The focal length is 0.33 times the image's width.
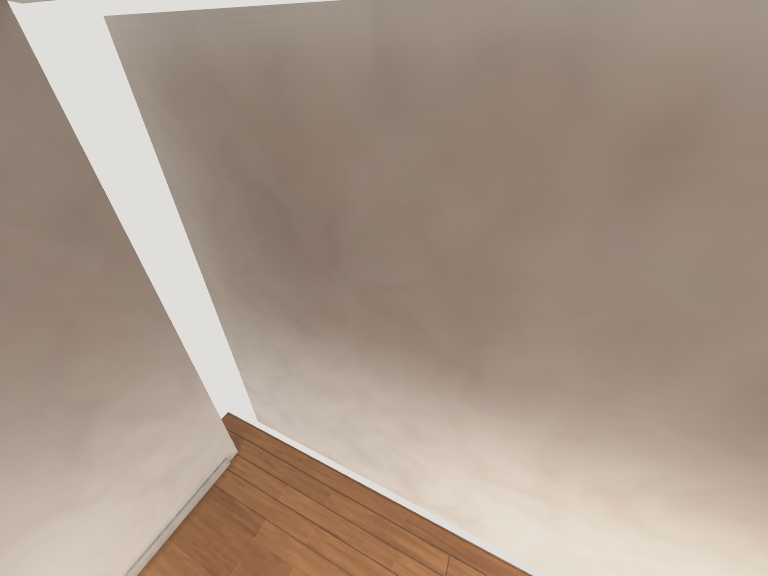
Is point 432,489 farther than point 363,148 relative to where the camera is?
Yes

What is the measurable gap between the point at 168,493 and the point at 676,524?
299.8cm

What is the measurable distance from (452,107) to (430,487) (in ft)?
7.738

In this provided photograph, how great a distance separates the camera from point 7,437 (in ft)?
3.834

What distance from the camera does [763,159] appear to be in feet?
2.060

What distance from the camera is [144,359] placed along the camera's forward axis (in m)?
1.597

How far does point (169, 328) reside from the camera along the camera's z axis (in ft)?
5.525

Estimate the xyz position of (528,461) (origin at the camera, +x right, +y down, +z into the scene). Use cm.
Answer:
(76.3, 91.6, 146.9)

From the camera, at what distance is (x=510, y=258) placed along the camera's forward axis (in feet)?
3.179

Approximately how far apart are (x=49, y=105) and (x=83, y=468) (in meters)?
1.711

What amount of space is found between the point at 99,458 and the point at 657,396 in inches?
104.10

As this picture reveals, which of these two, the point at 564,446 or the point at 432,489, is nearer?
the point at 564,446

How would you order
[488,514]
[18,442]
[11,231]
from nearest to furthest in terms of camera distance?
[11,231]
[18,442]
[488,514]

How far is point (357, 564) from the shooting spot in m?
2.002

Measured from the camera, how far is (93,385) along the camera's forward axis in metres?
1.402

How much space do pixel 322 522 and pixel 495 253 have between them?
246.8 centimetres

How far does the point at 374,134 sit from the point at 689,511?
2.035 m

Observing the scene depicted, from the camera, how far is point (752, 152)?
2.064 ft

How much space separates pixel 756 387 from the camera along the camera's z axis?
86.4cm

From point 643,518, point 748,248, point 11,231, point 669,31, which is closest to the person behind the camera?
point 669,31

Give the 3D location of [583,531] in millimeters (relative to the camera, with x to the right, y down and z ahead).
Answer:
(1134, 1384, 1582)

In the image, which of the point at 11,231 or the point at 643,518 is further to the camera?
the point at 643,518

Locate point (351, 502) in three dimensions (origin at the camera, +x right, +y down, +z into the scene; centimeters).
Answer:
(-26.9, 177.6, 230.5)
